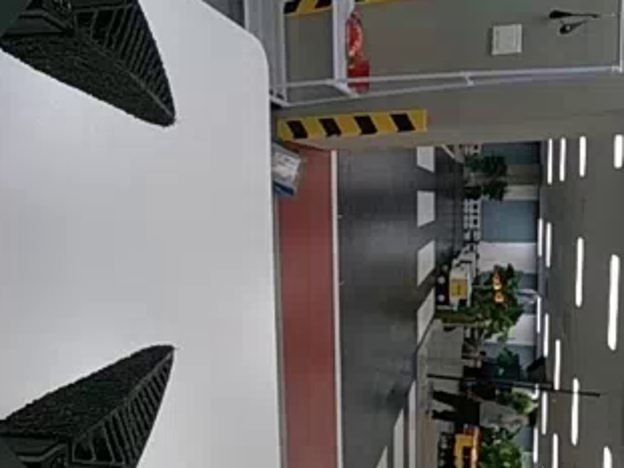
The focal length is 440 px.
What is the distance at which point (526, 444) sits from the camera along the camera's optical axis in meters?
8.896

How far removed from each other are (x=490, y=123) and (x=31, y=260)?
6.685ft

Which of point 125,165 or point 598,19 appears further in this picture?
point 598,19

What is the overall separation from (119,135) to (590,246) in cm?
822.7

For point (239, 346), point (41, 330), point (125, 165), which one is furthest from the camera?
point (239, 346)

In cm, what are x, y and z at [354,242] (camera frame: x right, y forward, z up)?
(36.8, 372.1, -6.9)

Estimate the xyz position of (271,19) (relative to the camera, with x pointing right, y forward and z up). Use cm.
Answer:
(-19.5, 217.4, 106.7)

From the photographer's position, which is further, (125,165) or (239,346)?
(239,346)

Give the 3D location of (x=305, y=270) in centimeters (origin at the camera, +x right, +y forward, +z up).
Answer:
(-3.2, 275.9, -22.8)

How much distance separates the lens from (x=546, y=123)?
201.5 cm

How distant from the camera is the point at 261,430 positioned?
2.039 ft

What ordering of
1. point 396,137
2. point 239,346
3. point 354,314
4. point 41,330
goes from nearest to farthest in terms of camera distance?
point 41,330 → point 239,346 → point 396,137 → point 354,314

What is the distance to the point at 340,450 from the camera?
3.417m

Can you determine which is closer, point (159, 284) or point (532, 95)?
point (159, 284)

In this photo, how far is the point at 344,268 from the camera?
3461mm

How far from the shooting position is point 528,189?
10.488 m

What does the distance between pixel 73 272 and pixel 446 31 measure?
2080 mm

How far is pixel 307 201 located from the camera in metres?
2.798

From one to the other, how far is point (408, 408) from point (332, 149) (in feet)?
14.850

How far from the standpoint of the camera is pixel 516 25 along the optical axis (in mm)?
1870

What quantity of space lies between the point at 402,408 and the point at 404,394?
9.64 inches

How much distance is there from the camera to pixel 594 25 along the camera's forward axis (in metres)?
1.748

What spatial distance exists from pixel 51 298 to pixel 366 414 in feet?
13.786
